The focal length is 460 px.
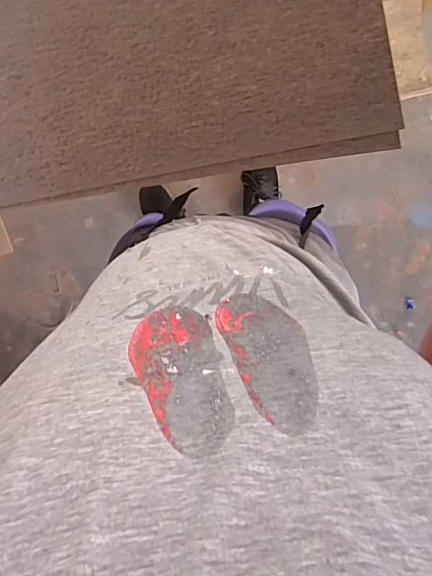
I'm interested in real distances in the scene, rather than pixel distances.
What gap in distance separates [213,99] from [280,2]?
11.3 centimetres

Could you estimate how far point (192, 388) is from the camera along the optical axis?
0.256 metres

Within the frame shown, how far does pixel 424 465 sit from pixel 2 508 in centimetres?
17.7

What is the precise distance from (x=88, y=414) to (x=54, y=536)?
0.050 meters

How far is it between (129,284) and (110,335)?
0.218 ft

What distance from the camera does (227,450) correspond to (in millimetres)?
220

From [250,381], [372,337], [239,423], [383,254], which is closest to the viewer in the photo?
[239,423]

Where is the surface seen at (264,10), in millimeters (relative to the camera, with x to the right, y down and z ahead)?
(47, -264, 391)

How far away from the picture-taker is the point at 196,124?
0.451 meters

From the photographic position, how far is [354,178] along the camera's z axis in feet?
4.301

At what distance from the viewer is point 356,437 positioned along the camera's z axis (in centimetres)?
23.7

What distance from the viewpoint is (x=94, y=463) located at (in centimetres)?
21.6

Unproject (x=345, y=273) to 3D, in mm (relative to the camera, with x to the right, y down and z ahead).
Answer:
(159, -24, 576)

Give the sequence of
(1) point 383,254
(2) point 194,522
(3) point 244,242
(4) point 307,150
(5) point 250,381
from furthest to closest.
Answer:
(1) point 383,254 → (4) point 307,150 → (3) point 244,242 → (5) point 250,381 → (2) point 194,522

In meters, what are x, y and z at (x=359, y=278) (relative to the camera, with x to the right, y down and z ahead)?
(0.435, -0.043, 1.423)

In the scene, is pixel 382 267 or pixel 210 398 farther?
pixel 382 267

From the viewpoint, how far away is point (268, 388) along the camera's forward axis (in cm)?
25.1

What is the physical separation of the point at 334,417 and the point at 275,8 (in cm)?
35.3

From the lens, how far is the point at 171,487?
0.691 ft

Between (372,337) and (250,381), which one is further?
(372,337)

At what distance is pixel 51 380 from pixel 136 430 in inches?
2.49

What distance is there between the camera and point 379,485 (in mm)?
221

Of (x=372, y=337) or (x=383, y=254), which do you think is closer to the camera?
(x=372, y=337)
